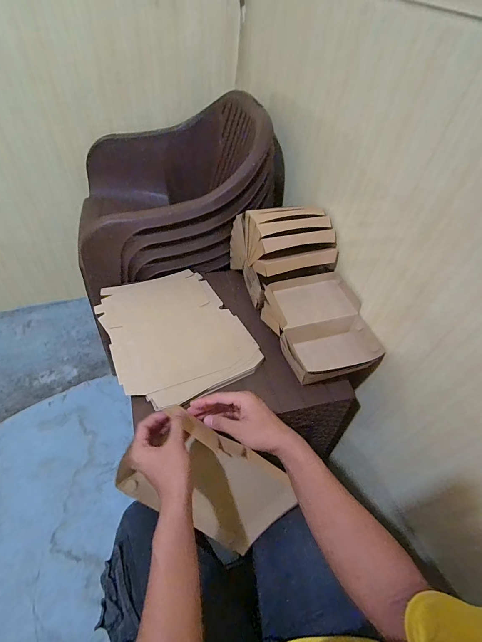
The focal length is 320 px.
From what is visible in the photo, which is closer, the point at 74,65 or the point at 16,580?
the point at 16,580

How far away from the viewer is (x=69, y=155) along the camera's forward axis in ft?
3.898

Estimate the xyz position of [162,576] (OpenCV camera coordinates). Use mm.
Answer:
(-95, 308, 351)

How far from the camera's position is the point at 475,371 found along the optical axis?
18.49 inches

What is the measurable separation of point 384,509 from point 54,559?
3.064ft

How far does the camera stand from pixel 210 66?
1.157 m

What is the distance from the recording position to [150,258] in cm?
86.4

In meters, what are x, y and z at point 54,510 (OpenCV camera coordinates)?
(-0.601, 0.614, 0.953)

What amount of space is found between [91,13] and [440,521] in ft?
5.082

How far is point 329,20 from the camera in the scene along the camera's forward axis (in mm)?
688

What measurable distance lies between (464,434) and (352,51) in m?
0.711

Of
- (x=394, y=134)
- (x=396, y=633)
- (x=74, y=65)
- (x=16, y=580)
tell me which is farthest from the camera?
(x=74, y=65)

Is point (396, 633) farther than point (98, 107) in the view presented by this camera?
No

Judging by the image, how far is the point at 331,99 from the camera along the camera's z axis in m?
0.715

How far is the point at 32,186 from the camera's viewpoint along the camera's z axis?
1.226 m

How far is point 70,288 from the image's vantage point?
1.488 metres

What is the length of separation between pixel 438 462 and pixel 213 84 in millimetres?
1323

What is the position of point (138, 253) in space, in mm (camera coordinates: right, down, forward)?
(-268, -172, 839)

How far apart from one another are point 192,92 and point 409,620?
1458 millimetres

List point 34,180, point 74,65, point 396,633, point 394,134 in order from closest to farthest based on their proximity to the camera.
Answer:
point 396,633 → point 394,134 → point 74,65 → point 34,180

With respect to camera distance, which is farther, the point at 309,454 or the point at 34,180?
the point at 34,180

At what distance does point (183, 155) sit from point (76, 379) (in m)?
0.974

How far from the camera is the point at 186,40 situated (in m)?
1.106
